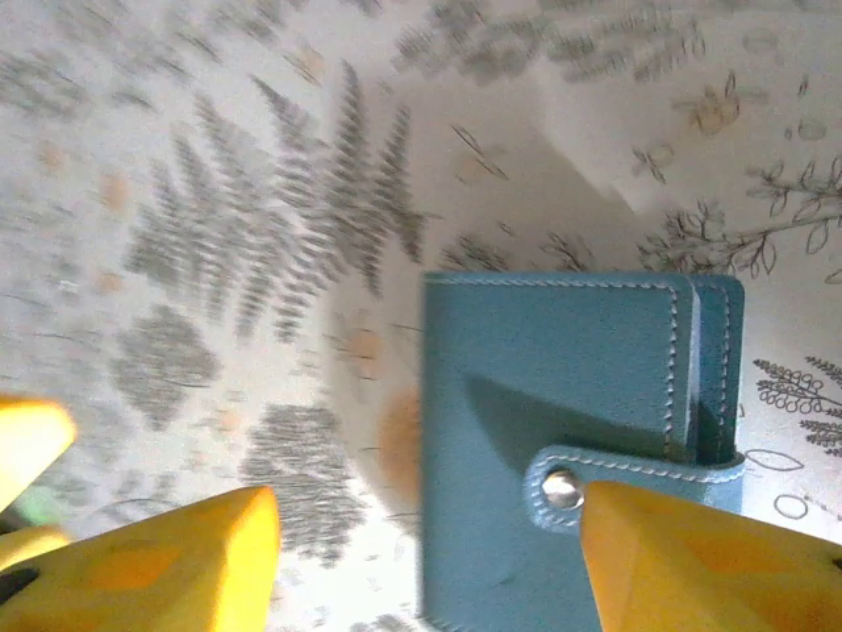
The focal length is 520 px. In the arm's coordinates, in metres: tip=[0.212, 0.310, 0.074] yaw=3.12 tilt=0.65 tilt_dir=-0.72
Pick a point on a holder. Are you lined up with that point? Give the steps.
Holder: at (566, 421)
Going straight down, the gripper lands at: (513, 449)
Error right in the image ~ 0.014 m
Error up in the image ~ 0.008 m
Image right, in the arm's axes = (cos(yaw), sin(yaw)) = (cos(3.12), sin(3.12)) = (-1.000, 0.022)
Image up, in the arm's axes = (-sin(yaw), cos(yaw)) = (-0.022, -1.000)
Move = error right * image right + error up * image up = 0.014 * (-1.000, 0.022) + 0.008 * (-0.022, -1.000) = (-0.014, -0.008) m
Target = tip + move = (0.212, 0.310) + (-0.014, -0.008) = (0.198, 0.302) m
Length of the move = sqrt((-0.014)**2 + (-0.008)**2) = 0.016 m
Lined up (within 0.02 m)? 0.016 < 0.02, so yes
